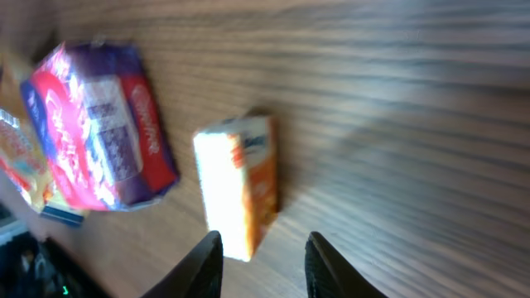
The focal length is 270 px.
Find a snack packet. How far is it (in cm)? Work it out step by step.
Position in the image: (89, 103)
Edges: (70, 46), (124, 210)
Size in pixels = sqrt((124 - 70)**2 + (210 - 46)**2) = 173 px
True size ~ 12.3 cm
Distance from the camera = focal length * true size / size in pixels = 270 * 12.3 / 173 = 19.2 cm
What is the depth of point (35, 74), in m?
0.22
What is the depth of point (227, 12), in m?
0.17
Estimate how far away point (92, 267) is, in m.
0.45
